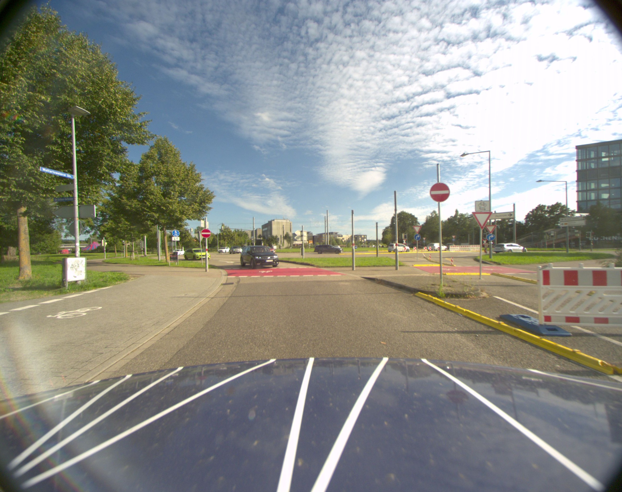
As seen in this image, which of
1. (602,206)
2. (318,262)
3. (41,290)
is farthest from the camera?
(602,206)

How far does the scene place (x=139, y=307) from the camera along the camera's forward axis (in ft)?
20.6

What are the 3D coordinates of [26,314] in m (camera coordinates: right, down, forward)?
(-7.48, 1.73, 5.71)

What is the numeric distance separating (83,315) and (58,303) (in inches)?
95.5

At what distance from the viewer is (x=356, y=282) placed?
31.7 feet

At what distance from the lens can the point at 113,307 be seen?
250 inches

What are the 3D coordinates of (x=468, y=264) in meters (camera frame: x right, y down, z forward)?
(11.92, 1.25, 16.71)

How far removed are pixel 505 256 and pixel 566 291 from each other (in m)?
23.7

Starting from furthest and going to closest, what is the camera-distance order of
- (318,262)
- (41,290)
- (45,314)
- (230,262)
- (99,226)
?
(99,226) → (230,262) → (318,262) → (41,290) → (45,314)

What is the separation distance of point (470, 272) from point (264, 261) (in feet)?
40.9

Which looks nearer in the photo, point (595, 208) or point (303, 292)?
point (303, 292)

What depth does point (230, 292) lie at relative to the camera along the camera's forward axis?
839 cm

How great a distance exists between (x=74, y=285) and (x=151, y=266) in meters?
11.8

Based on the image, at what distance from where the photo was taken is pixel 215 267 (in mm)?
17756

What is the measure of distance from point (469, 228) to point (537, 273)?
215ft

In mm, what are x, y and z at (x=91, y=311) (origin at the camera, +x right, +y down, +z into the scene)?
(-6021, 1716, 5967)

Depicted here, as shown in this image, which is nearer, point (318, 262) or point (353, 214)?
point (353, 214)

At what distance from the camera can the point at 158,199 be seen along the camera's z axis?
1744 cm

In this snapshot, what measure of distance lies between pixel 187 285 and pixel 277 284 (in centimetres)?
399

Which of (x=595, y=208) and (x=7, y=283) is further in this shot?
(x=595, y=208)

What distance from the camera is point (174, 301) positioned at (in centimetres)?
697

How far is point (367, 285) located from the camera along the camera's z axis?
874 cm

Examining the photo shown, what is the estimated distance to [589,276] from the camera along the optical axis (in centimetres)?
994
